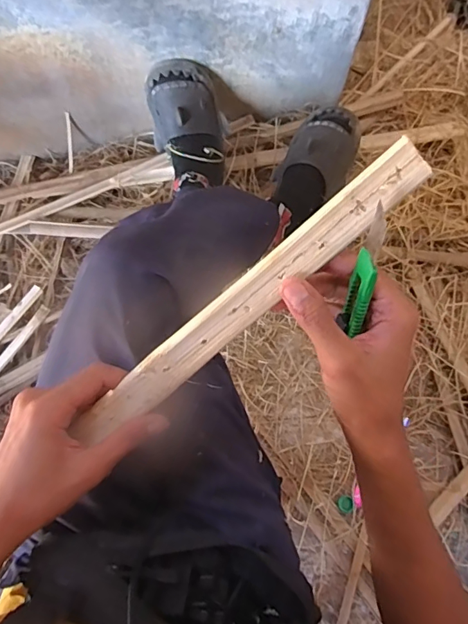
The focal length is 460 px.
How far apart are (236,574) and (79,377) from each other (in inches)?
9.70

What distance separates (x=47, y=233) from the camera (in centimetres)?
100.5

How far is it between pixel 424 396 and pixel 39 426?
787 mm

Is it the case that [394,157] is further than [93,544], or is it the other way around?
[93,544]

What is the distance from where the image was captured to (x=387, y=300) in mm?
320

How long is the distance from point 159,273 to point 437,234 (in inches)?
26.71

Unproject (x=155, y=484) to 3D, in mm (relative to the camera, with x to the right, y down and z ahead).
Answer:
(-93, 203, 545)

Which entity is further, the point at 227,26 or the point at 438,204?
the point at 438,204

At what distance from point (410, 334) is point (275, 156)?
0.77m

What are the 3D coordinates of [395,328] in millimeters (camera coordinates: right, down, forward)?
(111, 11, 319)

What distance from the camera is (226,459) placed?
1.849ft

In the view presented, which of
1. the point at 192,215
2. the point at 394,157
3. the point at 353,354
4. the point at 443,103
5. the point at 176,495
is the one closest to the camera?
the point at 394,157

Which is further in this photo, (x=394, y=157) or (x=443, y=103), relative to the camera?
(x=443, y=103)

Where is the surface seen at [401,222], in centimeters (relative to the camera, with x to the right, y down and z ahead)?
(33.3, -17.7, 92.0)

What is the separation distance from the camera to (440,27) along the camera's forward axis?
3.408ft

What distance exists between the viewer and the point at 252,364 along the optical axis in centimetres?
94.6

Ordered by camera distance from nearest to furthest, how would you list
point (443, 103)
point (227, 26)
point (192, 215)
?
point (192, 215) < point (227, 26) < point (443, 103)

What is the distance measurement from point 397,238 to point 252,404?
0.44 metres

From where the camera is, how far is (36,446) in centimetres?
32.9

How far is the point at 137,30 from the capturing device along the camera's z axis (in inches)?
31.25

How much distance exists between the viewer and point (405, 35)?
1.10 meters

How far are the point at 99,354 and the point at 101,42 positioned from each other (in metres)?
0.62

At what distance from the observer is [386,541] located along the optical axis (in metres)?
0.39
